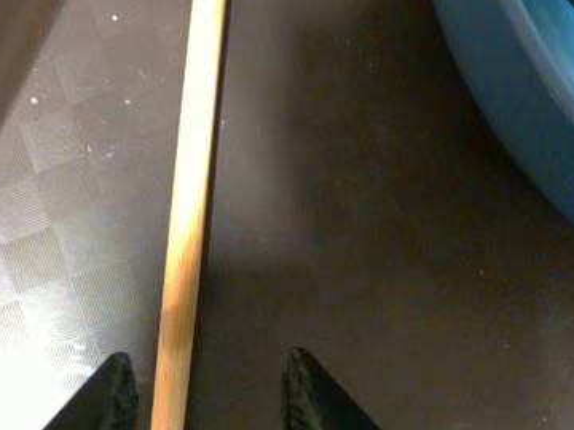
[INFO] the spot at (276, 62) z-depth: 122 millimeters
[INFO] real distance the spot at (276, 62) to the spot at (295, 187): 30 millimeters
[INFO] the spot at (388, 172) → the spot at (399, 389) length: 48 millimeters
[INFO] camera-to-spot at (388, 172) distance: 124 millimeters
